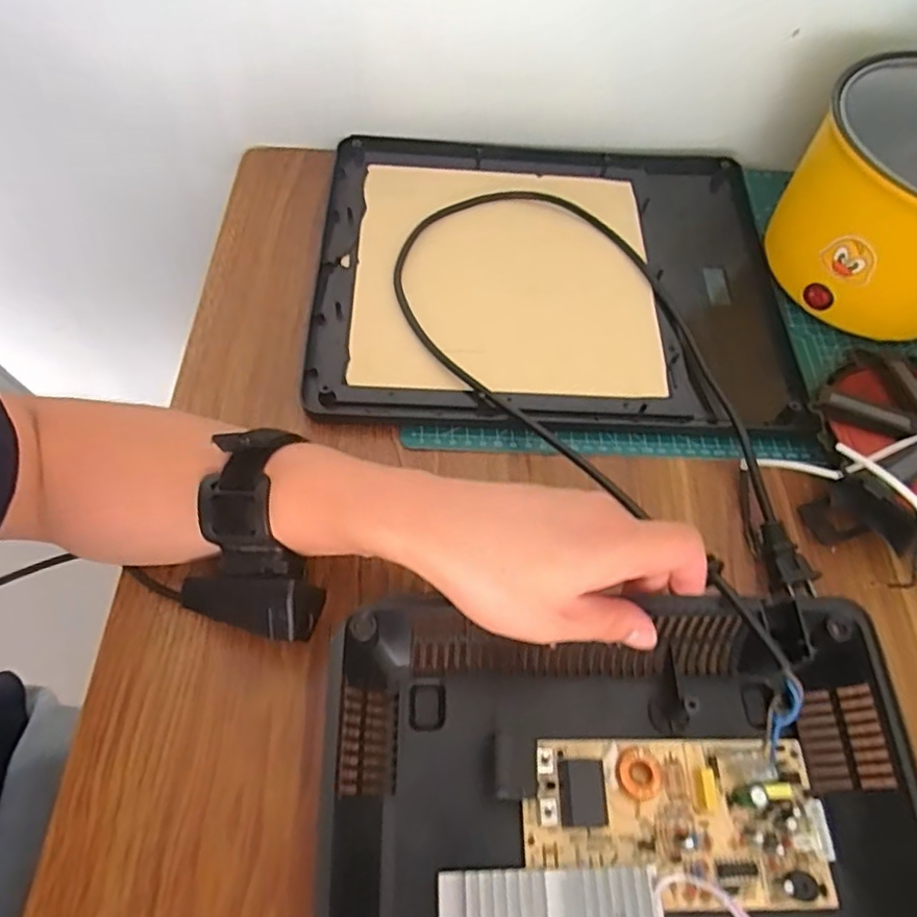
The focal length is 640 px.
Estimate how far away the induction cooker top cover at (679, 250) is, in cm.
49.1
